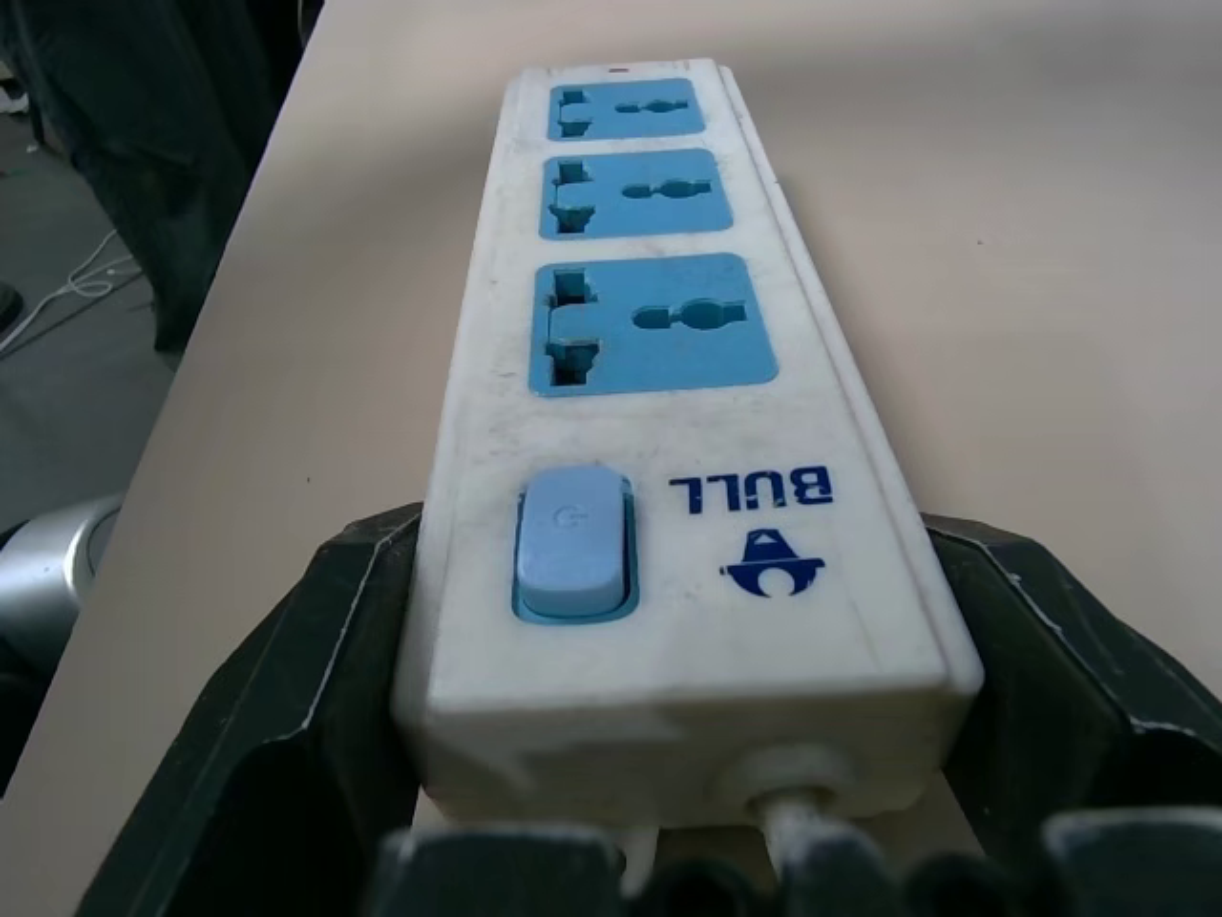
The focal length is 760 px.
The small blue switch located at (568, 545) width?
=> 1.2 cm
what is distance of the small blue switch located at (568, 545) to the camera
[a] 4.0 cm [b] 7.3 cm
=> b
